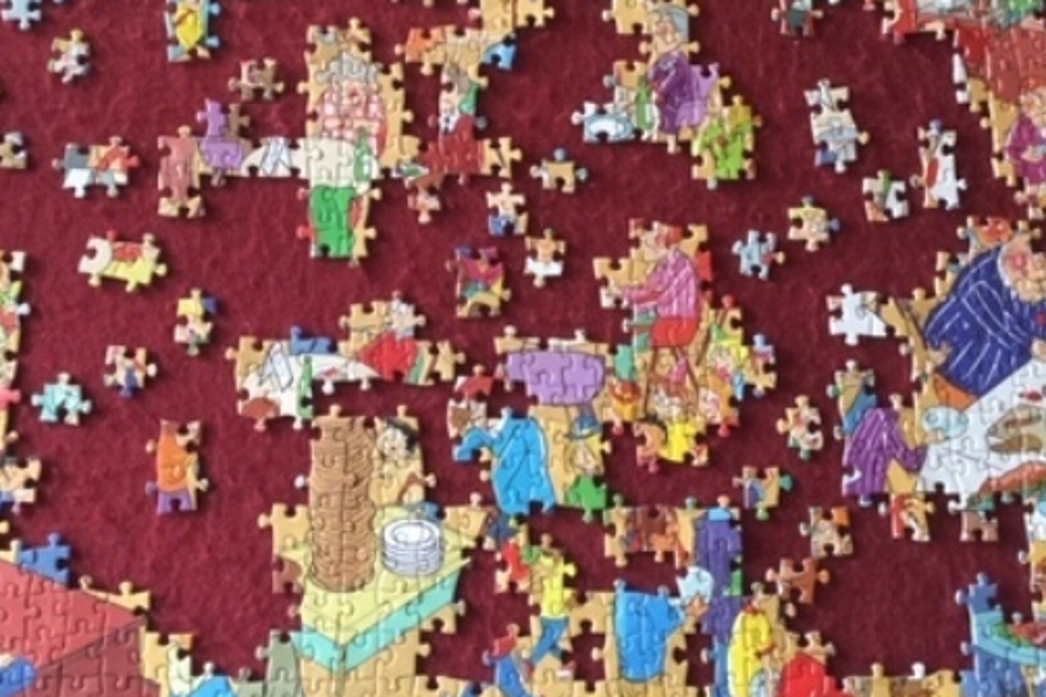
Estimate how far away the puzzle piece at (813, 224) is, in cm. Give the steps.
Edges: (788, 208), (829, 243)
True span ~ 2.6 cm
Apparent span = sqrt((829 - 788)**2 + (243 - 208)**2) = 54 px
Focal length ~ 1490 px
Depth = focal length * true span / apparent span = 1490 * 2.6 / 54 = 71.7 cm
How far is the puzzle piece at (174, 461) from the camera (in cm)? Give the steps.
Edges: (167, 420), (167, 513)
True span ~ 4.3 cm
Apparent span = 513 - 420 = 93 px
Depth = focal length * true span / apparent span = 1490 * 4.3 / 93 = 68.9 cm
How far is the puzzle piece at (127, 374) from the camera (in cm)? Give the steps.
Edges: (104, 371), (158, 371)
True span ~ 2.5 cm
Apparent span = 158 - 104 = 54 px
Depth = focal length * true span / apparent span = 1490 * 2.5 / 54 = 69.0 cm
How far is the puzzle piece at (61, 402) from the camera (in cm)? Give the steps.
Edges: (40, 421), (82, 388)
True span ~ 2.5 cm
Apparent span = sqrt((82 - 40)**2 + (421 - 388)**2) = 53 px
Depth = focal length * true span / apparent span = 1490 * 2.5 / 53 = 70.3 cm
